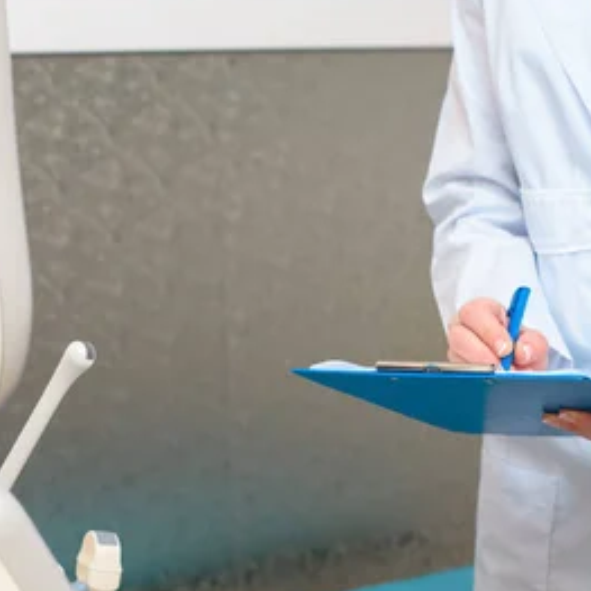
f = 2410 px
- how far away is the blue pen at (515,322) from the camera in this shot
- 224.0 cm
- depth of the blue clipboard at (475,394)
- 204.9 cm
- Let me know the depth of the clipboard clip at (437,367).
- 203.9 cm
